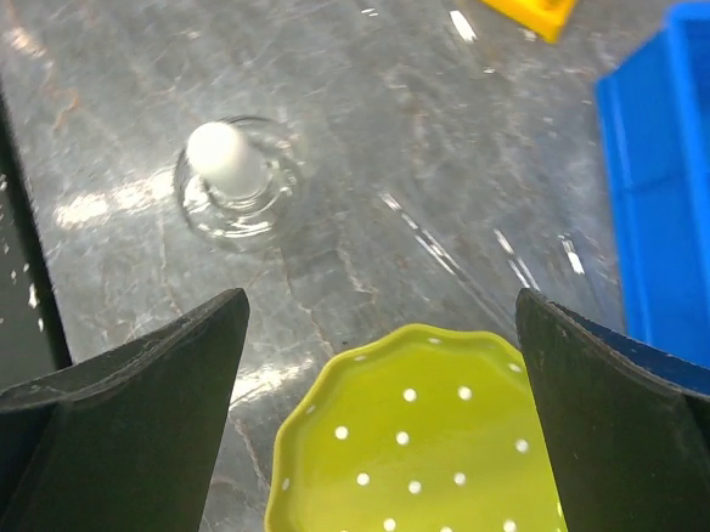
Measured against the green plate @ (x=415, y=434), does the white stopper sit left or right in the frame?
left
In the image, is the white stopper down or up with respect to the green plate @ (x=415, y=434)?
up
